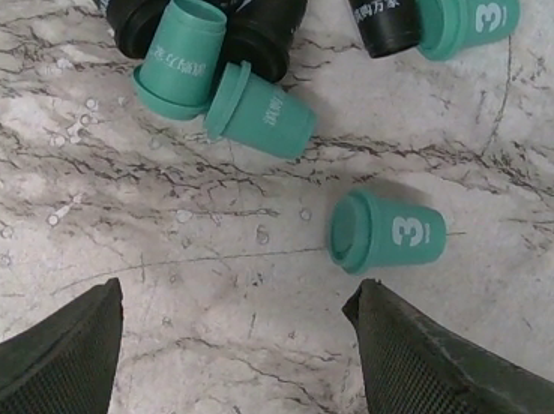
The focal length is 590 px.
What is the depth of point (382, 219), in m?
0.24
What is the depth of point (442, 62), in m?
0.29
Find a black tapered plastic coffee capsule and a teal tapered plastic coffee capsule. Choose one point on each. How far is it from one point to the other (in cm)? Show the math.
Black tapered plastic coffee capsule: at (132, 0), depth ~ 24.2 cm
Teal tapered plastic coffee capsule: at (376, 231), depth ~ 23.5 cm
Difference across the image ~ 13.7 cm
Depth difference = 24.2 - 23.5 = 0.7 cm
Straight-line distance = sqrt(difference across the image**2 + depth difference**2) = sqrt(13.7**2 + 0.7**2) = 13.7 cm
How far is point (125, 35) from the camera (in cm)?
24.7
